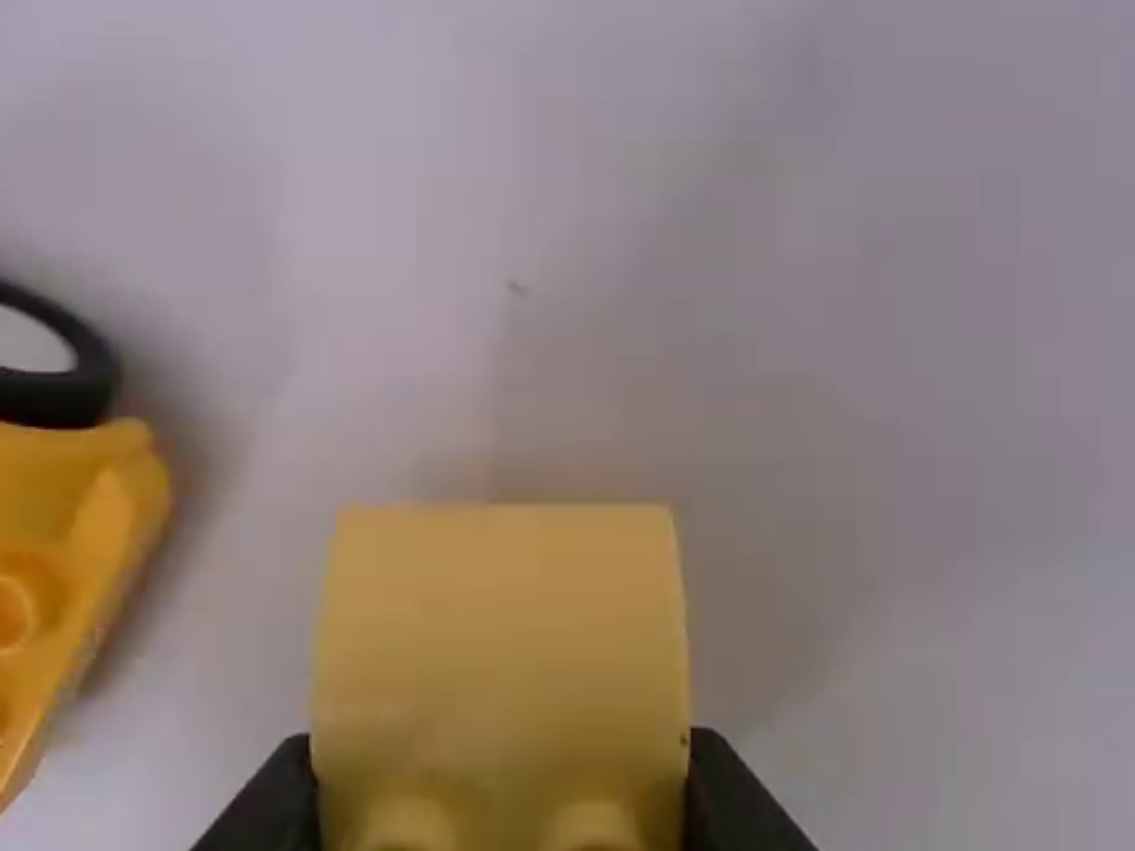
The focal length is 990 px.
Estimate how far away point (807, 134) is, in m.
0.098
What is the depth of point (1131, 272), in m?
0.098
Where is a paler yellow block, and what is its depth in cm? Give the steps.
Position in the image: (500, 706)
Edges: (315, 761), (686, 761)
Size in the image = 686 − 315 = 371 px
Real size ≈ 3.0 cm
Depth = focal length × real size ÷ size in the image = 990 × 3.0 ÷ 371 = 8.0 cm
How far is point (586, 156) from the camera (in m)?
0.101
